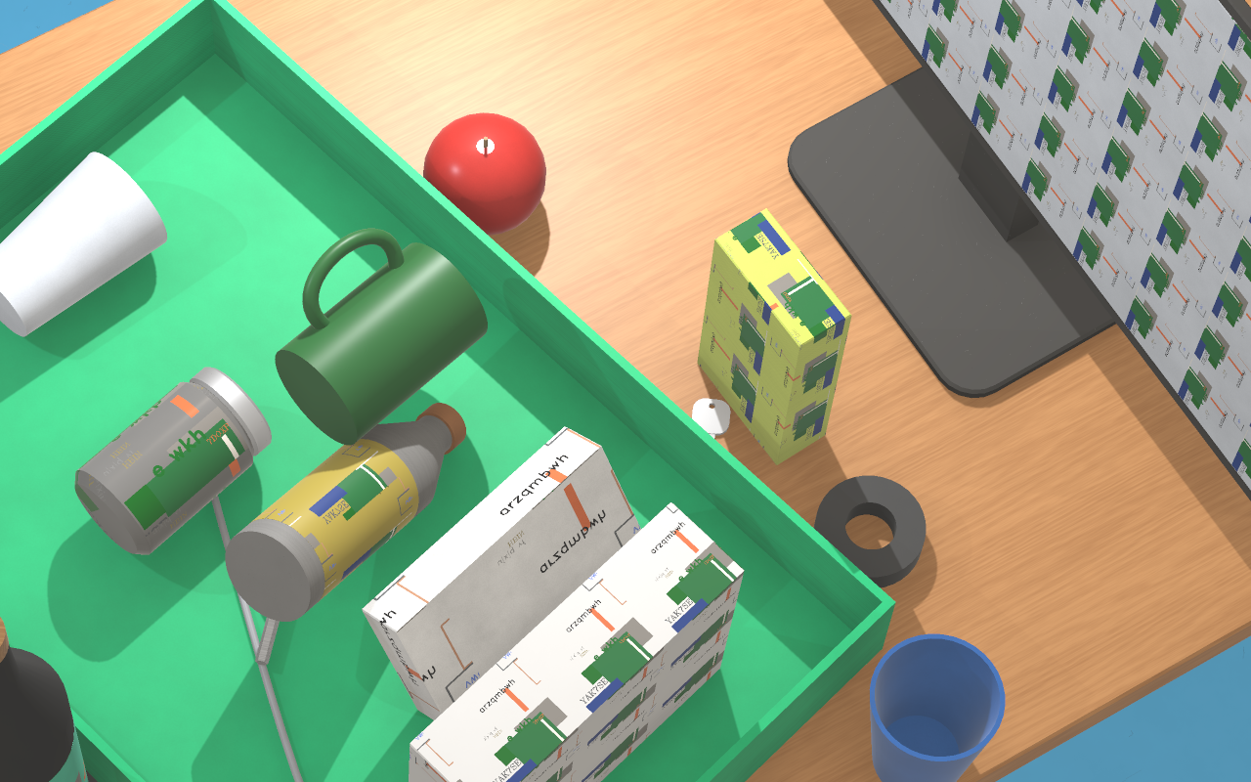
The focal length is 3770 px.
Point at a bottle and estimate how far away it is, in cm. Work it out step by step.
Pixel: (340, 514)
Edge pixels: (317, 467), (383, 543)
Size in pixels = √((383 - 317)² + (543 - 467)²) = 101 px
Real size ≈ 6.0 cm
Distance from the camera = focal length · real size / size in pixels = 3770 · 6.0 / 101 = 224.0 cm
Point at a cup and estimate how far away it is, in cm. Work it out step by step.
Pixel: (75, 242)
Edge pixels: (38, 205), (94, 289)
Size in pixels = √((94 - 38)² + (289 - 205)²) = 101 px
Real size ≈ 6.3 cm
Distance from the camera = focal length · real size / size in pixels = 3770 · 6.3 / 101 = 235.2 cm
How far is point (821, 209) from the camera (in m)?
2.446
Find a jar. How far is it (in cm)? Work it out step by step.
Pixel: (172, 460)
Edge pixels: (99, 524), (248, 395)
Size in pixels = √((248 - 99)² + (524 - 395)²) = 197 px
Real size ≈ 12.0 cm
Distance from the camera = focal length · real size / size in pixels = 3770 · 12.0 / 197 = 229.6 cm
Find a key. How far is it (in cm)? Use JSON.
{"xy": [711, 416], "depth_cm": 238.6}
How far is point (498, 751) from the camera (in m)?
2.111
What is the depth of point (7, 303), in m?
2.338
